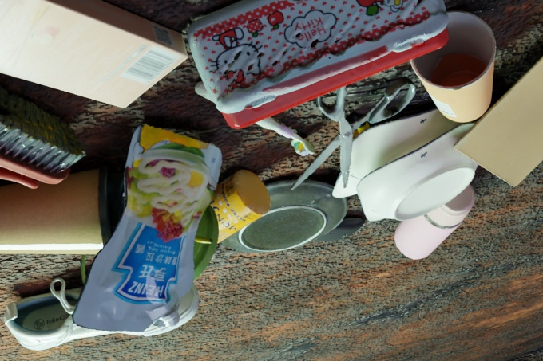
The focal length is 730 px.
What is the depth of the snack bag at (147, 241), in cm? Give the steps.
Opposite edges: (188, 136), (122, 331)
True size across the view ≈ 19.5 cm
Size in the image = √((188 - 122)² + (331 - 136)²) = 206 px
Distance = focal length × true size / size in the image = 730 × 19.5 / 206 = 69.1 cm
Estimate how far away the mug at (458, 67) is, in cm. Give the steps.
Opposite edges: (453, 11), (453, 121)
True size across the view ≈ 10.8 cm
Size in the image = 121 - 11 = 110 px
Distance = focal length × true size / size in the image = 730 × 10.8 / 110 = 71.7 cm
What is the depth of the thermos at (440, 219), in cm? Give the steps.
Opposite edges: (394, 241), (475, 198)
True size across the view ≈ 13.1 cm
Size in the image = √((475 - 394)² + (241 - 198)²) = 92 px
Distance = focal length × true size / size in the image = 730 × 13.1 / 92 = 103.9 cm
